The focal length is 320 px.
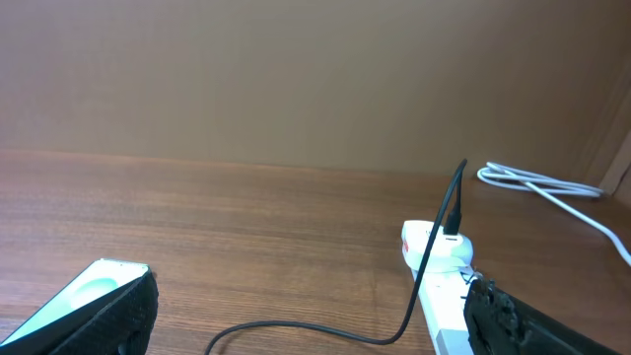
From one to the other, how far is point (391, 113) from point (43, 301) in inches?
21.72

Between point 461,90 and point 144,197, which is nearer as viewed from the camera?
point 144,197

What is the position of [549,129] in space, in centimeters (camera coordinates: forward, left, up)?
(58.9, -44.1, 8.7)

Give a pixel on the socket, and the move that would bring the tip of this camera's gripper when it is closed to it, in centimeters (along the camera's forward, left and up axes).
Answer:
(441, 271), offset (24.3, -13.7, -6.6)

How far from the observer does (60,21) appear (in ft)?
1.792

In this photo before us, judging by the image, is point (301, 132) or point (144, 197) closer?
point (144, 197)

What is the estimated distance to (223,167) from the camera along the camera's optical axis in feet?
2.045

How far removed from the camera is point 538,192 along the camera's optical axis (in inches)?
22.59

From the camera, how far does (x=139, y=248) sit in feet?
1.286

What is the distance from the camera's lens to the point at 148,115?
0.613 meters

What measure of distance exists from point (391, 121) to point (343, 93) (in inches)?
4.17

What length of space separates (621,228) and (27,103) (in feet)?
3.487

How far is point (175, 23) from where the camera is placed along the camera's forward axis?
53.9 cm

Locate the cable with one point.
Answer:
(325,330)

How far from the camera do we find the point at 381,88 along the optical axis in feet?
1.874

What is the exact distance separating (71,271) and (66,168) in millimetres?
323

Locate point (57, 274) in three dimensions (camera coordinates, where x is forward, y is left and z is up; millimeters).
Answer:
(346, 279, -107)

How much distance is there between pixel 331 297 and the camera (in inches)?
13.29

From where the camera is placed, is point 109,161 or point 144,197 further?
point 109,161
